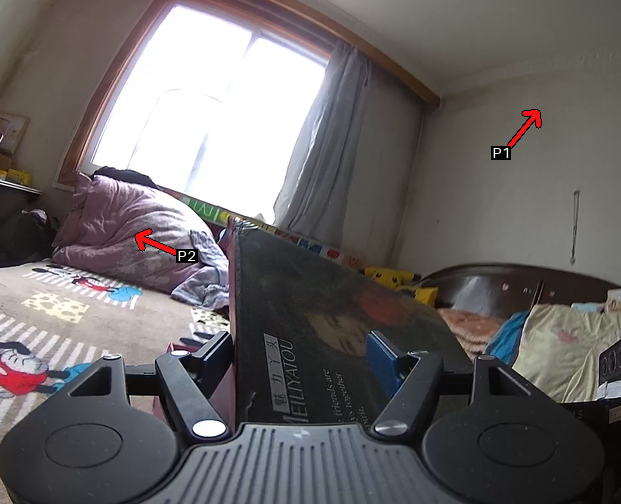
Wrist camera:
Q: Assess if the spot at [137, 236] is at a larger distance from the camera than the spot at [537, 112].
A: Nope
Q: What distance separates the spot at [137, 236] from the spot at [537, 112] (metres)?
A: 2.23
